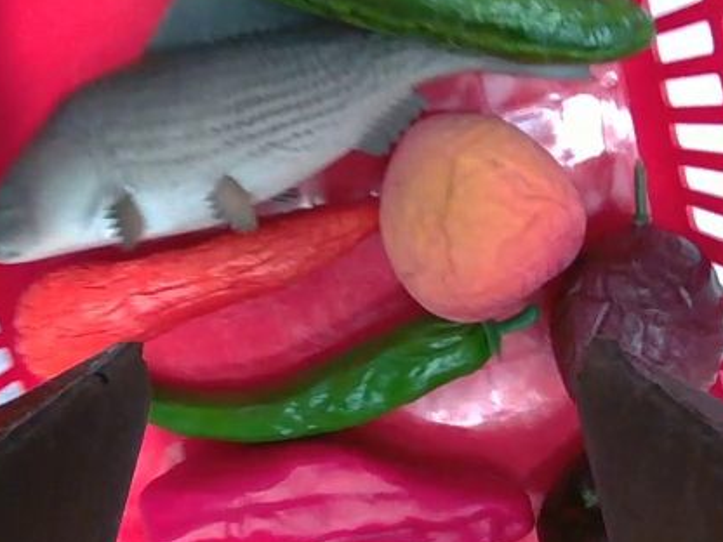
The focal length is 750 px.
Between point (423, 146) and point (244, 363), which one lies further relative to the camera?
point (244, 363)

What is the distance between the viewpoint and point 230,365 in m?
0.30

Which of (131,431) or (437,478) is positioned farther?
(437,478)

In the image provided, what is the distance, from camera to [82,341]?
26.6cm

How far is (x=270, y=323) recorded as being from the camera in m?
0.29

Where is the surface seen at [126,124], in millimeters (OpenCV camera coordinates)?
(-78, -49, 245)

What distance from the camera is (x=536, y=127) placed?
0.26m

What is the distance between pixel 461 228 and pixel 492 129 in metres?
0.03

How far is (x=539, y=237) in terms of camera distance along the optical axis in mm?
220

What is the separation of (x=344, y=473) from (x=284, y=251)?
8.4 centimetres

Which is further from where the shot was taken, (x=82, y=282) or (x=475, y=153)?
(x=82, y=282)

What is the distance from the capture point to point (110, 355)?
0.428 ft

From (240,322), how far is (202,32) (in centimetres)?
11.0

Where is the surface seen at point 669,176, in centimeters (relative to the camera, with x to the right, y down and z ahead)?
(10.6, -3.3, 25.6)

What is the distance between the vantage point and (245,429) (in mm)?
278

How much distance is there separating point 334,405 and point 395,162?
0.298 feet

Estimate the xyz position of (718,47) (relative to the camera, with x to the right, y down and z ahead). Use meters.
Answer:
(0.098, -0.061, 0.203)

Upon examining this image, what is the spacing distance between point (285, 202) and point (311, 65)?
5.3 centimetres

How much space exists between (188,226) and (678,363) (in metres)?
0.17

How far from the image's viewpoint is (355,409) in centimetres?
27.0

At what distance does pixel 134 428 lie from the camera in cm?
13.9

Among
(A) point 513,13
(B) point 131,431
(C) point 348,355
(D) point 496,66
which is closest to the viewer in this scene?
(B) point 131,431

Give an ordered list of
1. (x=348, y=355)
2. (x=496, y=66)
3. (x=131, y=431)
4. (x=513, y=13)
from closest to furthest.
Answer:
(x=131, y=431)
(x=513, y=13)
(x=496, y=66)
(x=348, y=355)
